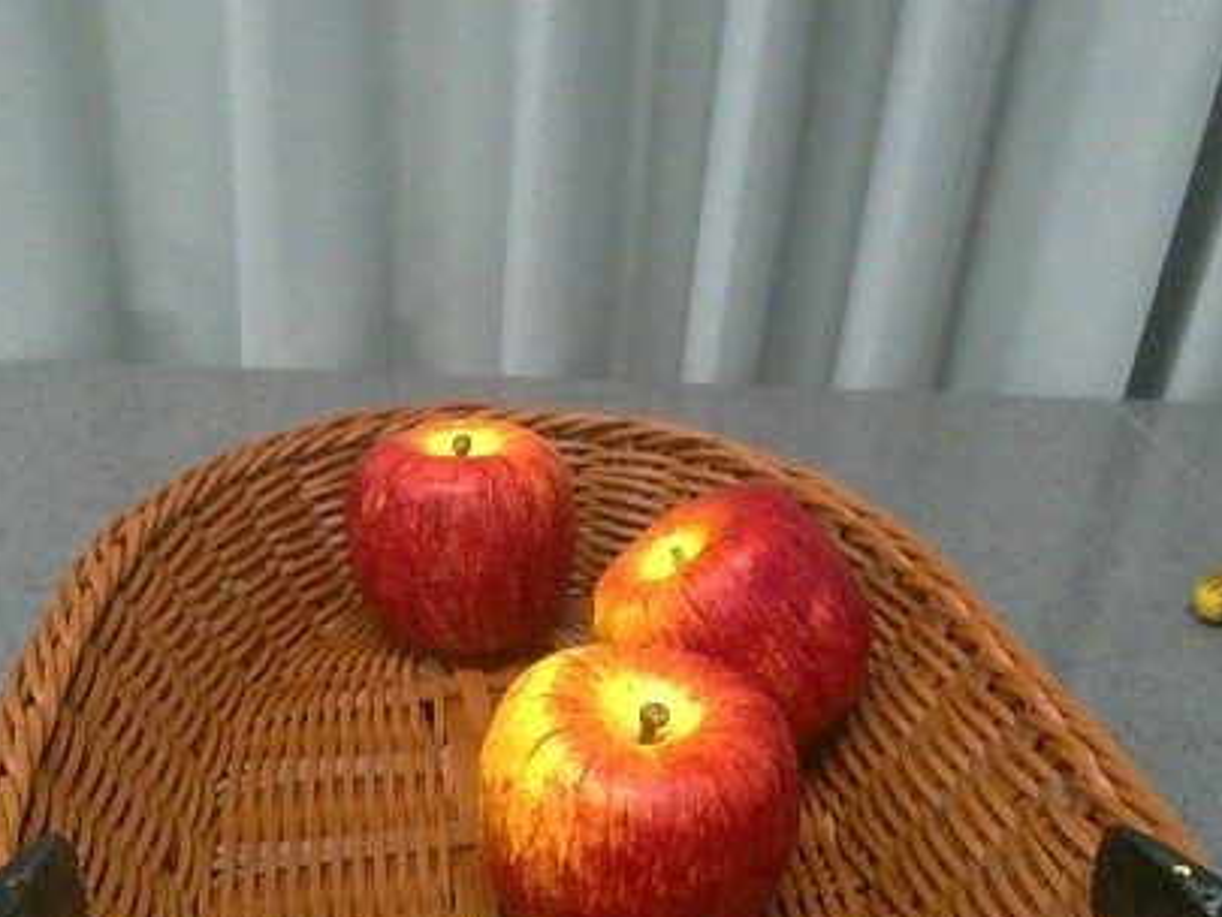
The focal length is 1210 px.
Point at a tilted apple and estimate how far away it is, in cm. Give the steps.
Location: (737, 598)
Edges: (641, 538), (868, 658)
Apparent size = sqrt((868 - 641)^2 + (658 - 538)^2) = 257 px
Real size: about 6.5 cm
Depth = focal length * real size / apparent size = 1210 * 6.5 / 257 = 30.6 cm
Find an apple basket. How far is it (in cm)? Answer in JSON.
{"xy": [251, 818], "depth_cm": 31.7}
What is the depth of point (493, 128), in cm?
61.5
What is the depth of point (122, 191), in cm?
65.2
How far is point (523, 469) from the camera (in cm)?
35.0
